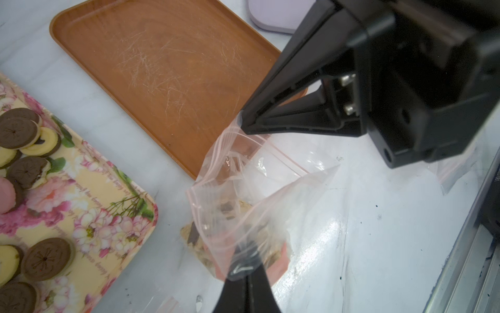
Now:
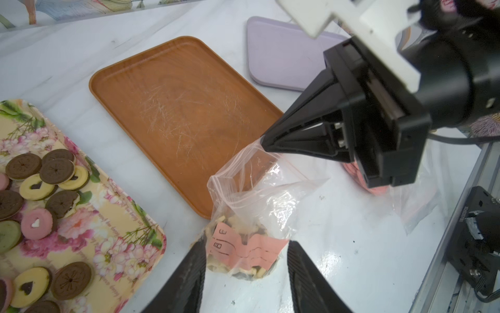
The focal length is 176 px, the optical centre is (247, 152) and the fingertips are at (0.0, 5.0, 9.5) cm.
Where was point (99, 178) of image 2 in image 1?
[73, 141]
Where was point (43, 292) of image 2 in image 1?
[13, 272]
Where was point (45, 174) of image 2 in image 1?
[1, 136]
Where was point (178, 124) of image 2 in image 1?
[166, 77]
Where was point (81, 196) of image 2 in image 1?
[52, 163]
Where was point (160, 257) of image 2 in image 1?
[152, 230]
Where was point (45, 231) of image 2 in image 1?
[8, 204]
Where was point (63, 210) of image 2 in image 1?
[29, 179]
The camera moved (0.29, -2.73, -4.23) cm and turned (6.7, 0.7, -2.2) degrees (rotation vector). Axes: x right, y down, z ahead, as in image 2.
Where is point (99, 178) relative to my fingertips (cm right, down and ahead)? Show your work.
In image 1: (73, 141)
Lens distortion: small
Without the rotation = (73, 141) rotated by (-6.7, -0.7, 2.2) degrees = (69, 155)
Shift in x = 69 − 99 = -30 px
Pixels from centre = 69 − 247 = -178 px
Depth = (focal length × move right − pixels from centre × move ahead) ÷ shift = (176 × 0.29 − (-178) × (-4.23)) ÷ (-30) = (51.04 − 752.94) ÷ (-30) = -701.9 ÷ (-30) = 23.4 cm
Right of the camera ≈ -19.7 cm
Down from the camera ≈ 3.2 cm
Offset = (right, down, depth) − fingertips = (-19.7, 3.2, 23.4) − (0.0, 5.0, 9.5) = (-19.7, -1.8, 13.9) cm
If I closed now, would that point be between the fingertips? no
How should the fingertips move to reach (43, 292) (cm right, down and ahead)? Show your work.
In image 1: (13, 272)
Lens distortion: small
Without the rotation = (13, 272) rotated by (-6.7, -0.7, 2.2) degrees = (-21, 297)
Shift in x = -21 − 43 = -64 px
Pixels from centre = -21 − 247 = -268 px
Depth = (focal length × move right − pixels from centre × move ahead) ÷ shift = (176 × 0.29 − (-268) × (-4.23)) ÷ (-64) = (51.04 − 1133.64) ÷ (-64) = -1082.6 ÷ (-64) = 16.9 cm
Right of the camera ≈ -19.7 cm
Down from the camera ≈ 12.6 cm
Offset = (right, down, depth) − fingertips = (-19.7, 12.6, 16.9) − (0.0, 5.0, 9.5) = (-19.7, 7.6, 7.4) cm
If I closed now, would that point be between the fingertips? no
